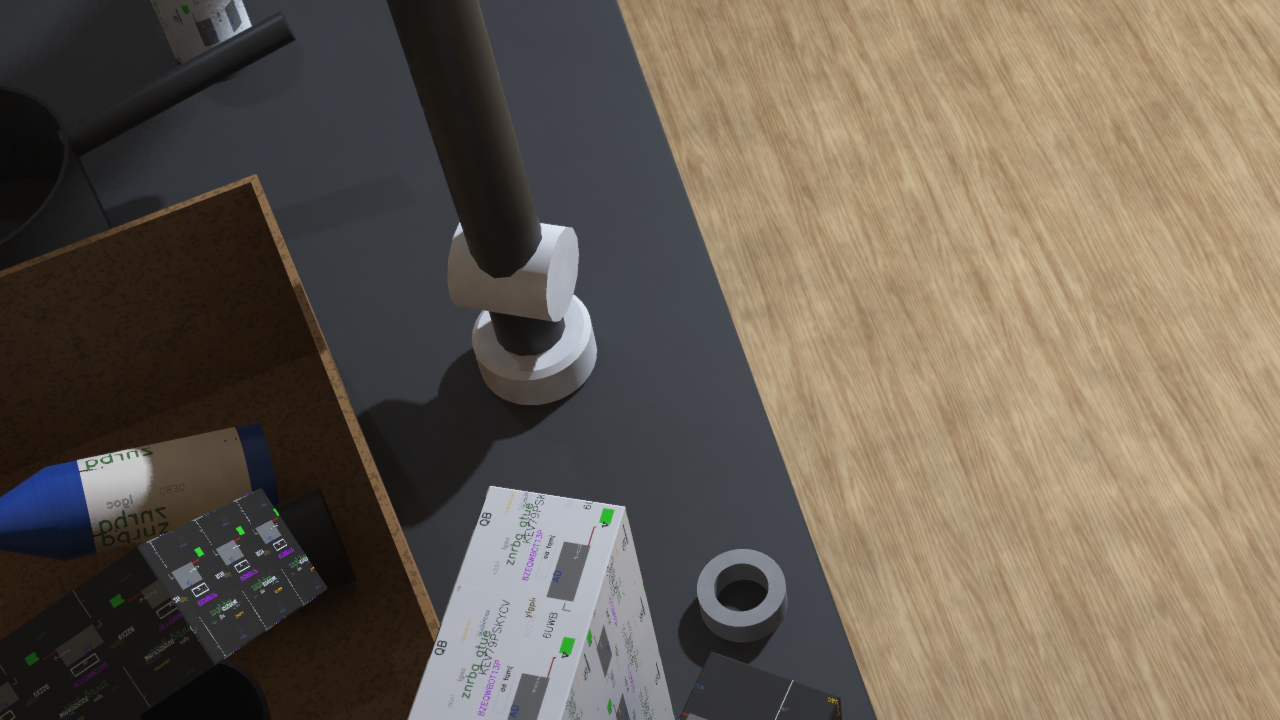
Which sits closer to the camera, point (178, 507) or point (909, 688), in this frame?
Point (178, 507).

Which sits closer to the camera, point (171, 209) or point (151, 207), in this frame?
Point (171, 209).

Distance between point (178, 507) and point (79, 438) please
15.7 cm.

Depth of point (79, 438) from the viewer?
123.8 cm.

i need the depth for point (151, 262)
115.0 cm.

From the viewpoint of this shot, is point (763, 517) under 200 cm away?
Yep.

